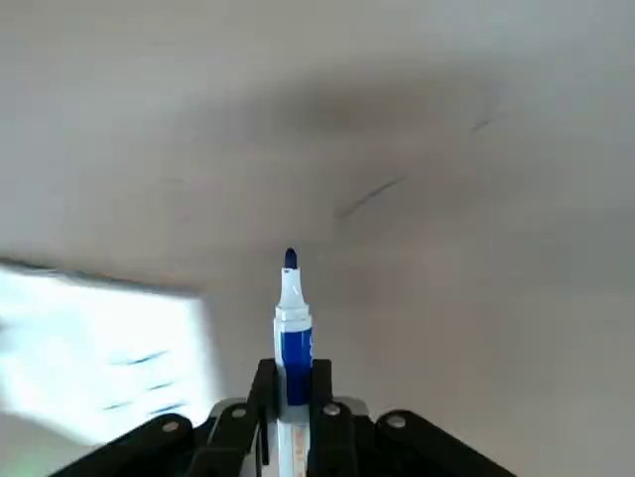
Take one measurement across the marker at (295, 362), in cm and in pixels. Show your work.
Actual size ≈ 1.3 cm
Edge pixels: (276, 362), (312, 362)
Size in the image = 312 - 276 = 36 px
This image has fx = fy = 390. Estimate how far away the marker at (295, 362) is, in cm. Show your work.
Distance from the camera = focal length × actual size / size in the image = 390 × 1.3 / 36 = 14.1 cm
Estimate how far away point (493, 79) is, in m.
0.18
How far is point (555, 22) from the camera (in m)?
0.16
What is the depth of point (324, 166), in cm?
22.2
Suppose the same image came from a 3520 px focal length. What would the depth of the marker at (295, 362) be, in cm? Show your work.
Distance from the camera = focal length × actual size / size in the image = 3520 × 1.3 / 36 = 127.1 cm
